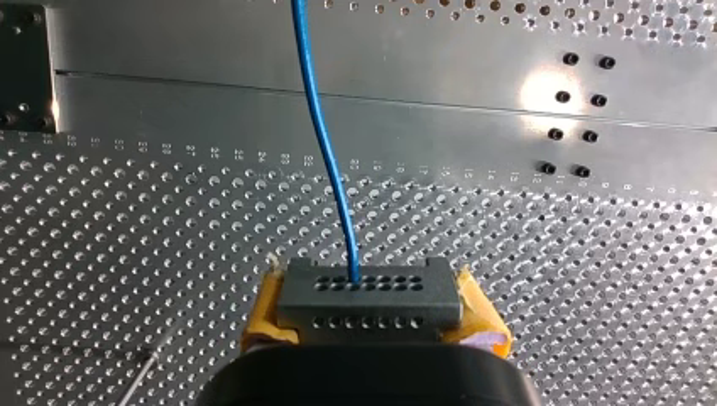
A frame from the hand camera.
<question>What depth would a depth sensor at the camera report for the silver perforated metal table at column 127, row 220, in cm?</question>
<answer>About 45.2 cm</answer>
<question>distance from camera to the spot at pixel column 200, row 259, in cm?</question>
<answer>About 46.5 cm</answer>
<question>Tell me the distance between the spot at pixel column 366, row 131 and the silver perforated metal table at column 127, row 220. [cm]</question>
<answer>About 22.5 cm</answer>
